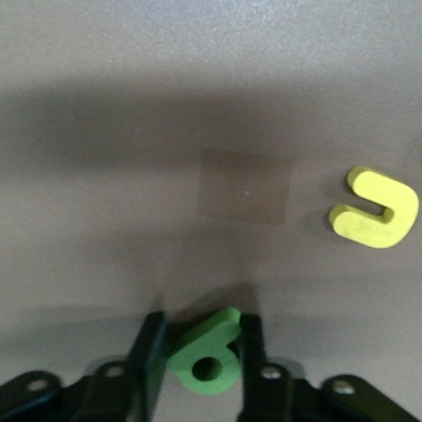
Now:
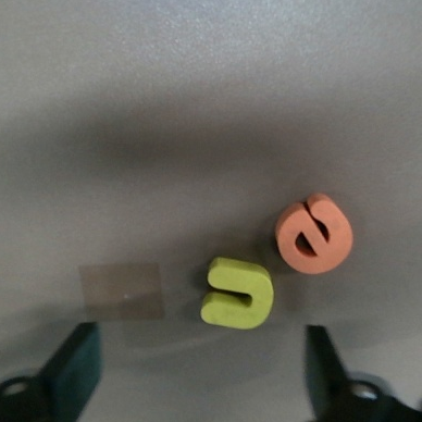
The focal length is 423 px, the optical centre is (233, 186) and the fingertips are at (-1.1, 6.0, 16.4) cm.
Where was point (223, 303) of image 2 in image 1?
[359, 215]
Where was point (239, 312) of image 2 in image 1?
[375, 228]
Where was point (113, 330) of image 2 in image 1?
[222, 229]
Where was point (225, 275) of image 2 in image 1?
[372, 182]
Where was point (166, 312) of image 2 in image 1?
[287, 219]
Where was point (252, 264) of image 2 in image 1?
[399, 181]
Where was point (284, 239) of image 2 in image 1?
out of view
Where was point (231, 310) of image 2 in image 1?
[366, 224]
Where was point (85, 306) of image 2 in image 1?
[198, 196]
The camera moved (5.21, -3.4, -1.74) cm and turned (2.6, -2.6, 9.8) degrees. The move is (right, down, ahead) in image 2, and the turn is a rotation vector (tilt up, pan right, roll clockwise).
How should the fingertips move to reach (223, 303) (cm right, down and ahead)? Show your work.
Match in image 1: (359, 215)
Lens distortion: small
Without the rotation = (359, 215) rotated by (-2.6, 2.6, -9.8) degrees = (385, 211)
Parallax in x = 385 - 223 = 162 px
Pixels from centre = 385 - 233 = 152 px
Depth = (focal length * move right - pixels from centre * move ahead) / parallax = (423 * 5.21 - 152 * (-1.74)) / 162 = (2203.83 - (-264.48)) / 162 = 2468.31 / 162 = 15.2 cm
Right of the camera = (x - centre x) * depth / focal length = (223 - 233) * 15.2 / 423 = -0.4 cm
Down from the camera = (y - centre y) * depth / focal length = (303 - 186) * 15.2 / 423 = 4.2 cm
Offset = (right, down, depth) - fingertips = (-0.4, 4.2, 15.2) - (-1.1, 6.0, 16.4) = (0.7, -1.8, -1.2) cm
Between the fingers? no
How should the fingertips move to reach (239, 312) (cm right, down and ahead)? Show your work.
Match in image 1: (375, 228)
Lens distortion: small
Without the rotation = (375, 228) rotated by (-2.6, 2.6, -9.8) degrees = (404, 221)
Parallax in x = 404 - 239 = 165 px
Pixels from centre = 404 - 233 = 171 px
Depth = (focal length * move right - pixels from centre * move ahead) / parallax = (423 * 5.21 - 171 * (-1.74)) / 165 = (2203.83 - (-297.54)) / 165 = 2501.37 / 165 = 15.2 cm
Right of the camera = (x - centre x) * depth / focal length = (239 - 233) * 15.2 / 423 = 0.2 cm
Down from the camera = (y - centre y) * depth / focal length = (312 - 186) * 15.2 / 423 = 4.5 cm
Offset = (right, down, depth) - fingertips = (0.2, 4.5, 15.2) - (-1.1, 6.0, 16.4) = (1.3, -1.5, -1.2) cm
Between the fingers? maybe
